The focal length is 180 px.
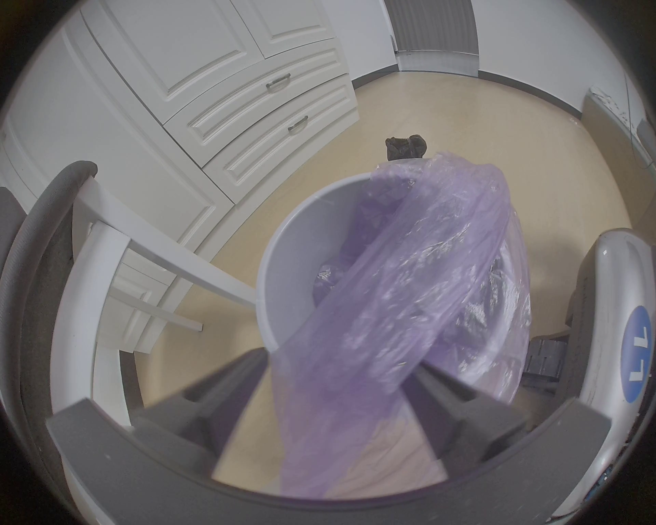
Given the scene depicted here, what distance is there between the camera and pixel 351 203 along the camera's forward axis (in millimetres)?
216

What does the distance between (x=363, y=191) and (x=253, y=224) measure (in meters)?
0.547

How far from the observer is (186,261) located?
0.165 meters

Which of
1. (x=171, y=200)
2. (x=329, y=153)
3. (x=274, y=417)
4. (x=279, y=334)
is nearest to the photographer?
(x=279, y=334)

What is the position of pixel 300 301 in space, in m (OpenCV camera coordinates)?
(-0.034, 0.047, 0.214)

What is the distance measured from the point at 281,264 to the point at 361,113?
1133 millimetres

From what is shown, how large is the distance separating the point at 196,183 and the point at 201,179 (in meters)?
0.020

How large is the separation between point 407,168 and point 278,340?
8.38 inches

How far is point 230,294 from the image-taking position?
0.735 ft

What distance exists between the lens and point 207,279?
19.0 cm

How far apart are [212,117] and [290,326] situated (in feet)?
2.068

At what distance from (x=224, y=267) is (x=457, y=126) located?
1.123 meters

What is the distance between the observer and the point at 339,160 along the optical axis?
25.49 inches

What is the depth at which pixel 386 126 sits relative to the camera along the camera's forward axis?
2.247 ft

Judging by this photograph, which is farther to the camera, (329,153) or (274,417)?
(329,153)

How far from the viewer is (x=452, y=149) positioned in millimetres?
487

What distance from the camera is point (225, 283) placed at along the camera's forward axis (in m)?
0.216

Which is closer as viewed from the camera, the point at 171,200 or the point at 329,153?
the point at 171,200

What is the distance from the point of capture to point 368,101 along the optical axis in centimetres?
93.8

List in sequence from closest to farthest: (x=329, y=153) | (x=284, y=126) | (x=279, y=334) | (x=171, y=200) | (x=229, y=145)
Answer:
(x=279, y=334) → (x=171, y=200) → (x=229, y=145) → (x=284, y=126) → (x=329, y=153)

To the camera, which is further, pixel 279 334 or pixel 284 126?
pixel 284 126

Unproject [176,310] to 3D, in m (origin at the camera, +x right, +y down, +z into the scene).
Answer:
(-0.622, 0.195, 0.579)

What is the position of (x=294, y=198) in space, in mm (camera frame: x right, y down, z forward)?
(-121, -238, 620)
